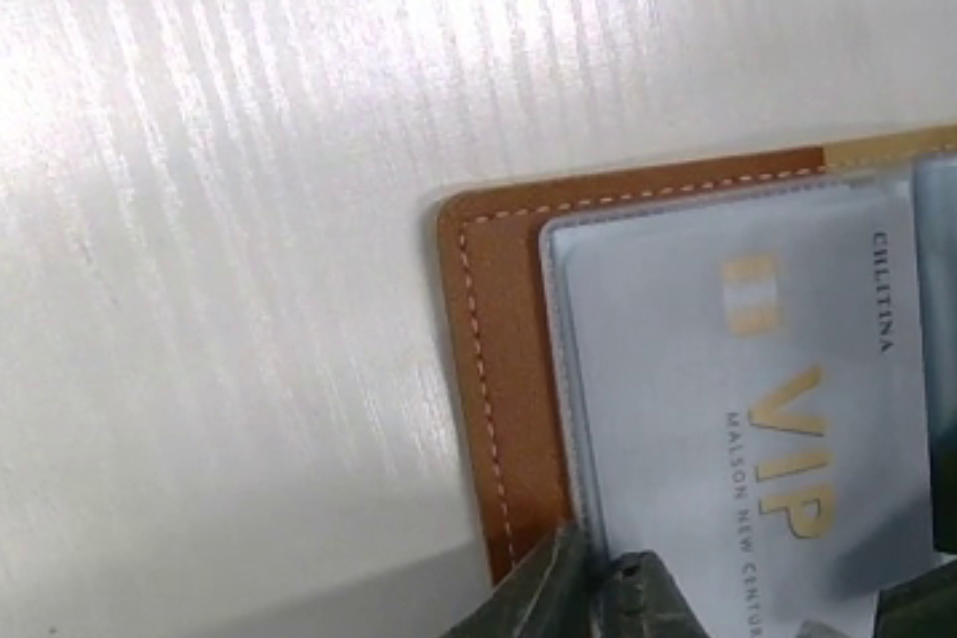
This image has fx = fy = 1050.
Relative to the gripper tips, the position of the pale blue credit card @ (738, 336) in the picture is higher.
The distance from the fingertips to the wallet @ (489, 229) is 2 inches.
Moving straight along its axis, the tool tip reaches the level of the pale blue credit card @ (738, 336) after 1 inch.
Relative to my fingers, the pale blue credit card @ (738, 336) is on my right.
